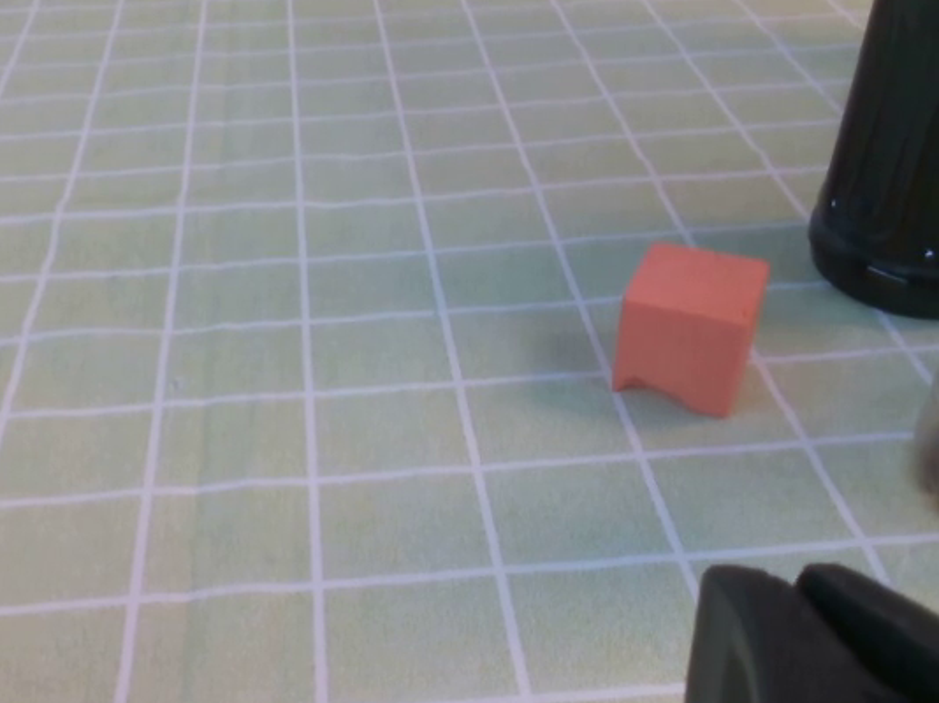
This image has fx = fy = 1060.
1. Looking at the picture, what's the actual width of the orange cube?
approx. 1.5in
